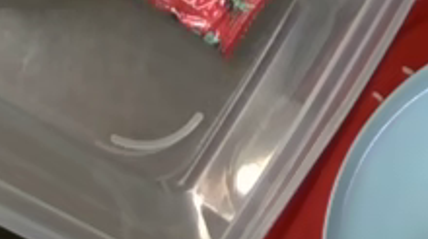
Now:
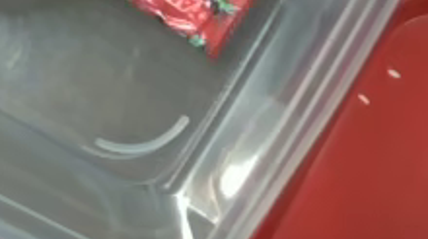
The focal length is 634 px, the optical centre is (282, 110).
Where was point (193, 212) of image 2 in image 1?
[207, 209]
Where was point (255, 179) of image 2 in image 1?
[270, 176]
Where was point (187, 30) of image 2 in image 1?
[202, 27]
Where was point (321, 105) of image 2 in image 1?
[338, 102]
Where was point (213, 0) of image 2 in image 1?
out of view
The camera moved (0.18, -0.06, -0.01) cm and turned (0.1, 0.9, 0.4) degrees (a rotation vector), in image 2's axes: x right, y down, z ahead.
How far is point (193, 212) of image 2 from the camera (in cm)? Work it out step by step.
Same point in image 1: (207, 209)
Lens distortion: small
With the camera's turn undone = (207, 209) rotated by (-0.1, -0.9, -0.4) degrees = (198, 211)
Shift in x = 198 − 193 = 5 px, too small to triangulate
Depth ≈ 26.4 cm
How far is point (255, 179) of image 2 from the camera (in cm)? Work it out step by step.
Same point in image 1: (270, 176)
Lens distortion: small
With the camera's turn undone = (270, 176) rotated by (-0.1, -0.9, -0.4) degrees = (260, 177)
Shift in x = 260 − 255 = 5 px, too small to triangulate
Depth ≈ 17.2 cm
